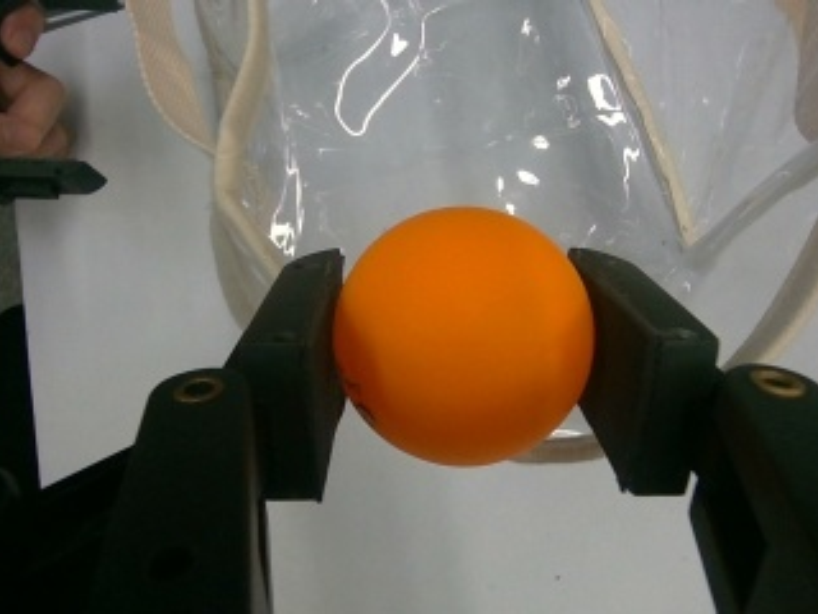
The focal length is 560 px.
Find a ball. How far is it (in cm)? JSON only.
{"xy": [463, 336], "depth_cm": 8.3}
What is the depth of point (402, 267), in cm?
9.0
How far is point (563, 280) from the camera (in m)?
0.090
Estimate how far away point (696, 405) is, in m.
0.077
